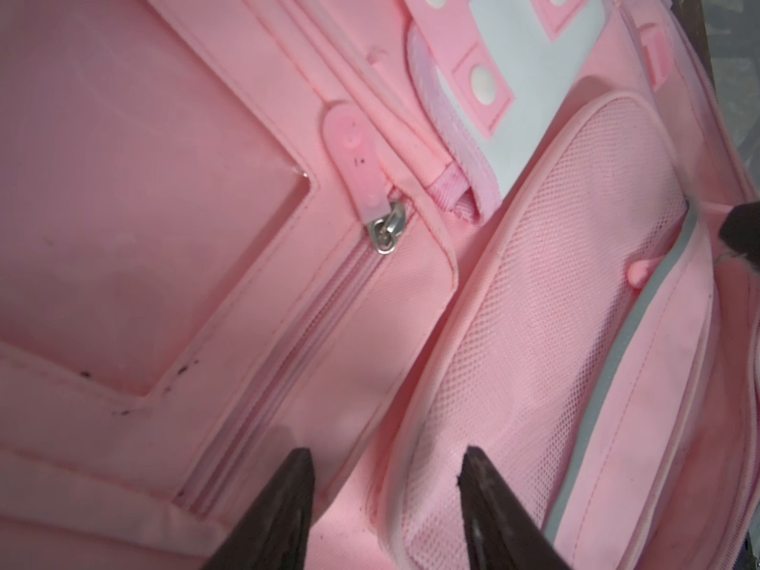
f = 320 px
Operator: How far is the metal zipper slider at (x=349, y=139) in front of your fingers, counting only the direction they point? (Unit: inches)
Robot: The metal zipper slider at (x=349, y=139): 1.4 inches.
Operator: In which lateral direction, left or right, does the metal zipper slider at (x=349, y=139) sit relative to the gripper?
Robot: left
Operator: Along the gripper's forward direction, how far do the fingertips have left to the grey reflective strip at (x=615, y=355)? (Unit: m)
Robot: 0.056 meters.
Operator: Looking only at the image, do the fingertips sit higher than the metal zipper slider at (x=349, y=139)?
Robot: No.
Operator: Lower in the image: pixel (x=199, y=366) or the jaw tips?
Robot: The jaw tips are lower in the image.
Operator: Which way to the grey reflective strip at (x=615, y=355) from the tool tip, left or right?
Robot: Should be right.
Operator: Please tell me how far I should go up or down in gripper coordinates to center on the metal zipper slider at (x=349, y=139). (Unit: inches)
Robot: The gripper should go 3.2 inches up.
